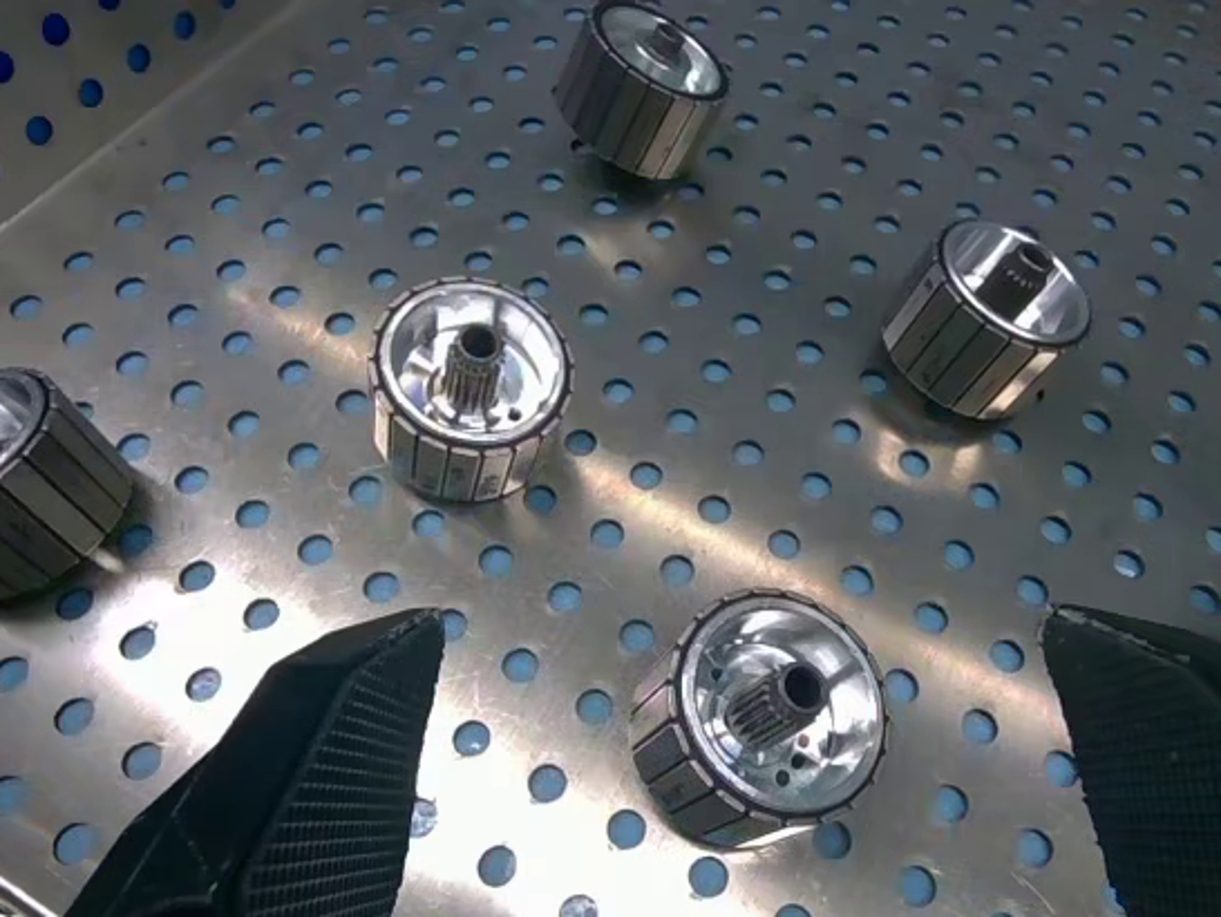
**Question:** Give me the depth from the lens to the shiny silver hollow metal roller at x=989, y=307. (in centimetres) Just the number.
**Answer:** 18.6

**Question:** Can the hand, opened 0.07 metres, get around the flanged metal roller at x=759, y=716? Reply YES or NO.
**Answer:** YES

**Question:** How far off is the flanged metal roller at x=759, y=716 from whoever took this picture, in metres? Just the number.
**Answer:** 0.141

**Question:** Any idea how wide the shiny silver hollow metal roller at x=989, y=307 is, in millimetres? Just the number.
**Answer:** 40

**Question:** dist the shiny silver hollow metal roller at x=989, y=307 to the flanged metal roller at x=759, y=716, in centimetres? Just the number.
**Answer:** 10.4

